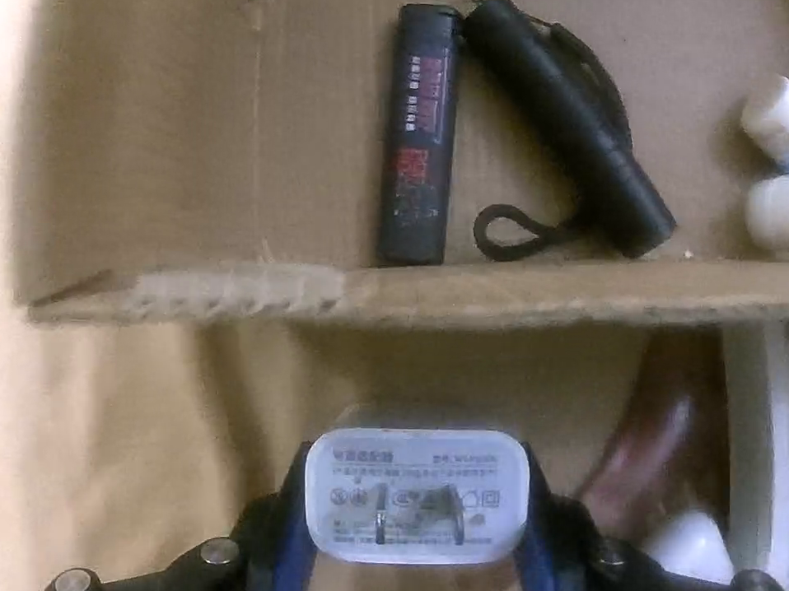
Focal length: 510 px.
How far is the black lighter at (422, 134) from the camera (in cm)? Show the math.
Real span ≈ 1.9 cm
Edge pixels: (386, 132), (454, 137)
Apparent span = sqrt((454 - 386)^2 + (137 - 132)^2) = 68 px
Distance = focal length * real span / apparent span = 510 * 1.9 / 68 = 14.2 cm
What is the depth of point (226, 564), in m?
0.073
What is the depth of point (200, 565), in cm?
7.2
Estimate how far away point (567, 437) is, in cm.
13.2
